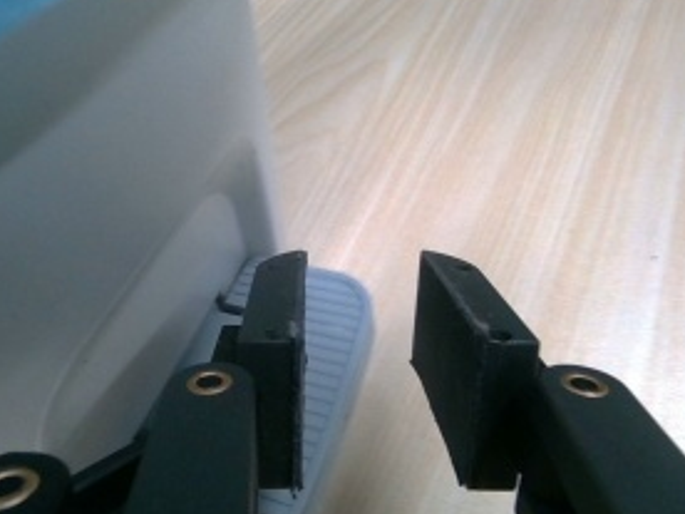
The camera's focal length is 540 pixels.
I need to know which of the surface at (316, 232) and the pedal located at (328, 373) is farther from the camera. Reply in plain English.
It would be the surface at (316, 232).
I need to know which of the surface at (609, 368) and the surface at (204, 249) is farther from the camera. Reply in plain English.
It would be the surface at (609, 368).
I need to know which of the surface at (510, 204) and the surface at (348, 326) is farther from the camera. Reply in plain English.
It would be the surface at (510, 204).
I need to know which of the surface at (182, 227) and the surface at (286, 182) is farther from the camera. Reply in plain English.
It would be the surface at (286, 182).
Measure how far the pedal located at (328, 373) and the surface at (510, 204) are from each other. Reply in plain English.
Close to 4.1 inches.
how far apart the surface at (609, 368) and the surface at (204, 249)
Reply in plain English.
Somewhere around 4.4 inches.
